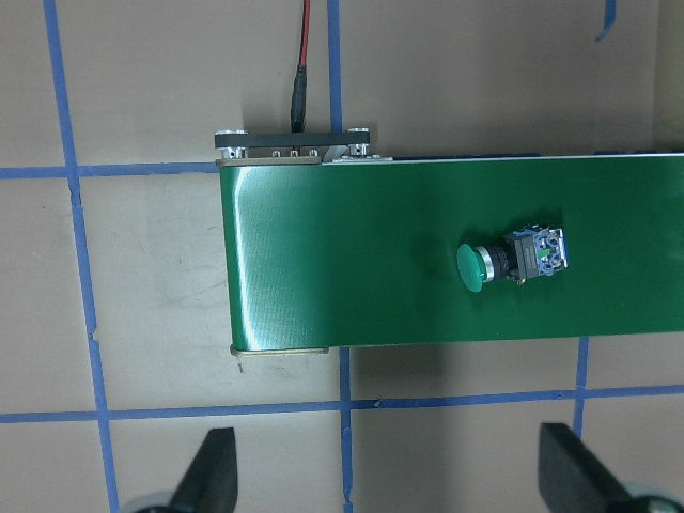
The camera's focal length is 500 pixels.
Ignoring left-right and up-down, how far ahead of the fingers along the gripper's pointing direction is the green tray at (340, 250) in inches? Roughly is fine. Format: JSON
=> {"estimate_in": 9}
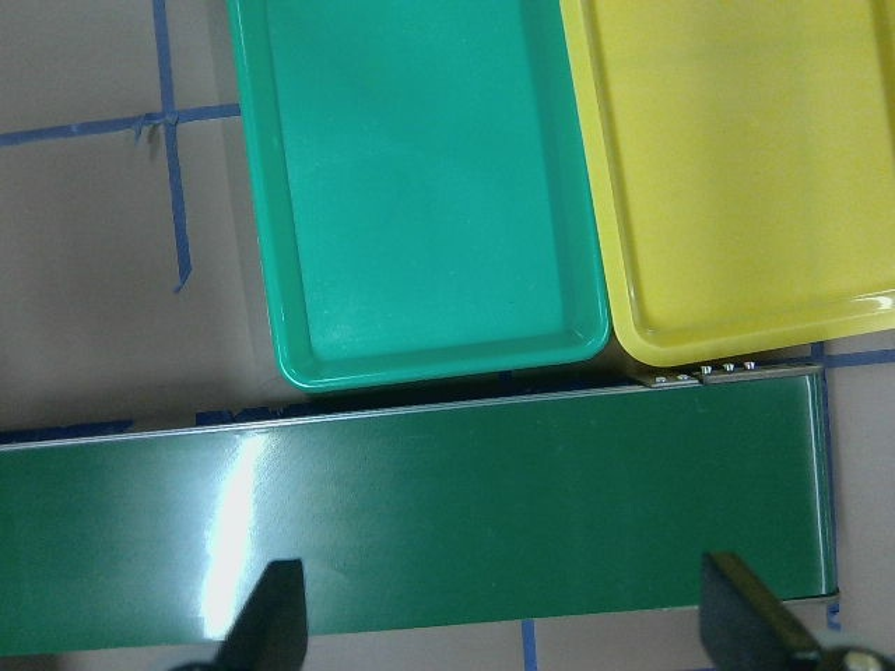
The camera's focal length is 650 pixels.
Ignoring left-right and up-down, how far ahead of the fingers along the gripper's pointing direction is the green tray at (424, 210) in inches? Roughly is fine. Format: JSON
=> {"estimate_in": 14}
